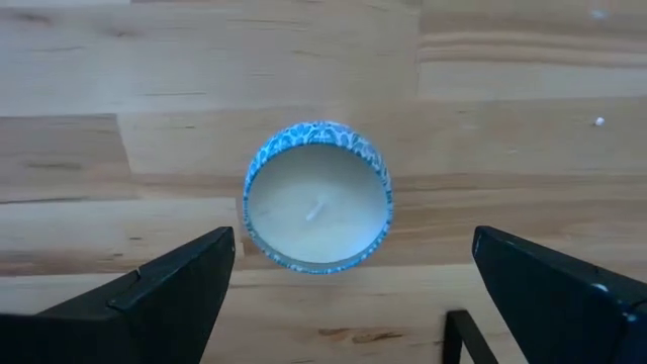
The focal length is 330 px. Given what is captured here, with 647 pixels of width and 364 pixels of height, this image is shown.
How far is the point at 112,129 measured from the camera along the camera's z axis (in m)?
0.154

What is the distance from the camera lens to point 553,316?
0.244 feet

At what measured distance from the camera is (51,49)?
0.141 m

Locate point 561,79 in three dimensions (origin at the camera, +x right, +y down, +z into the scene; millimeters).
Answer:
(106, -47, 147)

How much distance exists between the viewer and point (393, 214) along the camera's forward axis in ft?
0.565

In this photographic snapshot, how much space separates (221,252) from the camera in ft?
0.312

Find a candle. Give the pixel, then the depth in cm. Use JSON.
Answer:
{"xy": [315, 197], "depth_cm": 13.9}

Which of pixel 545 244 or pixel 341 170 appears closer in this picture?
pixel 341 170

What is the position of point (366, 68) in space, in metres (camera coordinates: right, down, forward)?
(0.016, -0.051, 0.145)

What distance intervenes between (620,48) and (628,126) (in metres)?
0.039

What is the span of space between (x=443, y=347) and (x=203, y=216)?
0.168 meters

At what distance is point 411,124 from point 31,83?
175 millimetres

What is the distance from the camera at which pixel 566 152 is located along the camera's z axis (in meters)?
0.160

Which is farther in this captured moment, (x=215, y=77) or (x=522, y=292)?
(x=215, y=77)

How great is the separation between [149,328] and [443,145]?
0.457 feet

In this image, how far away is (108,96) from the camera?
149 mm

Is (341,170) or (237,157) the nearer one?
(341,170)

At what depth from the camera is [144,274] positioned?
0.230 feet
